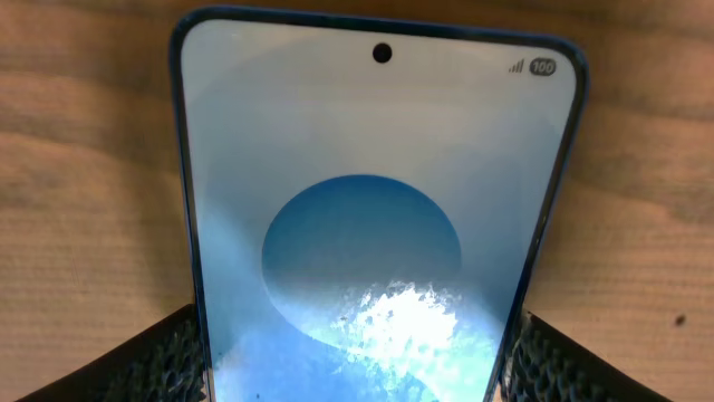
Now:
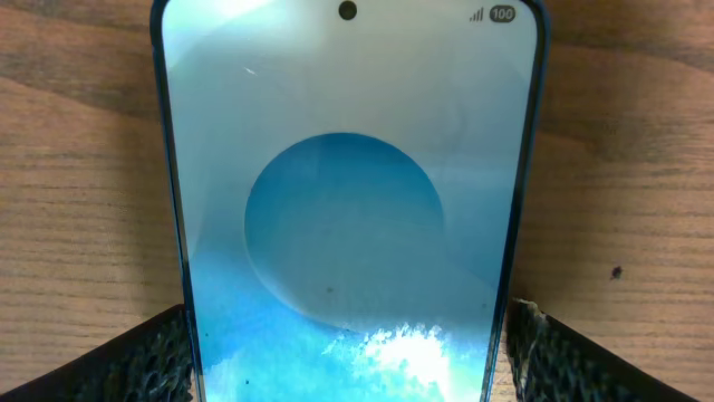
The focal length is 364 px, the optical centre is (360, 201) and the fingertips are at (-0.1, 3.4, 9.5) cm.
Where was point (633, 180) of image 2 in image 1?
[708, 239]
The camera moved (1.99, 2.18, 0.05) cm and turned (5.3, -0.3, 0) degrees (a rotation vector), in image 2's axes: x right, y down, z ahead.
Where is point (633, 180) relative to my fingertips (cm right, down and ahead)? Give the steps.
Match in image 1: (708, 239)
Lens distortion: small
Without the rotation = (708, 239) rotated by (-5.3, 0.3, 0) degrees = (717, 274)
Shift in y = 274 - 180 = 94 px
Pixels from centre = 274 - 201 = 73 px
Depth = (focal length * move down - pixels from centre * move ahead) / shift = (364 * 2.18 - 73 * 0.05) / 94 = (793.52 - 3.65) / 94 = 789.87 / 94 = 8.4 cm
Right of the camera = (x - centre x) * depth / focal length = (633 - 360) * 8.4 / 364 = 6.3 cm
Down from the camera = (y - centre y) * depth / focal length = (180 - 201) * 8.4 / 364 = -0.5 cm
From the fingertips = (right, down, depth) - fingertips = (6.3, -0.5, 8.4) - (-0.1, 3.4, 9.5) = (6.4, -3.9, -1.1) cm
If I closed now, would that point be between the fingertips? no
